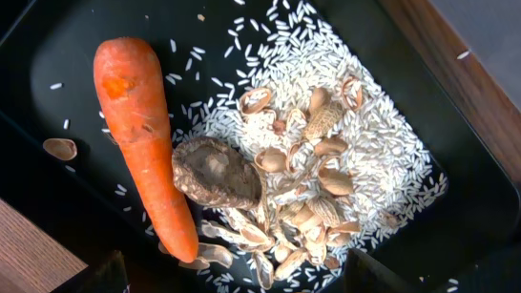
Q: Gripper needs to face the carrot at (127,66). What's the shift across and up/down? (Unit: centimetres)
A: Left 5.0 cm and up 4.7 cm
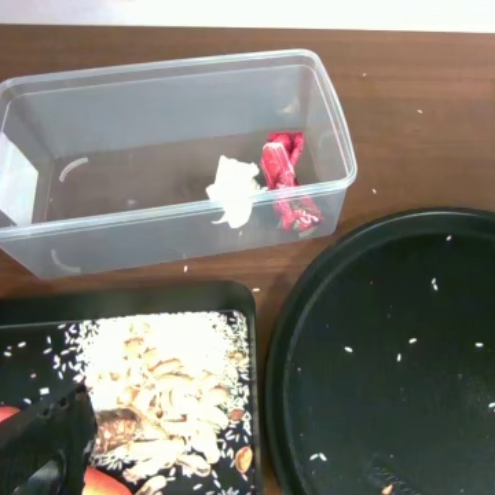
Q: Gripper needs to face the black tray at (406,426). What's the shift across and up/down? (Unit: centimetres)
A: Right 7.5 cm and down 21.9 cm
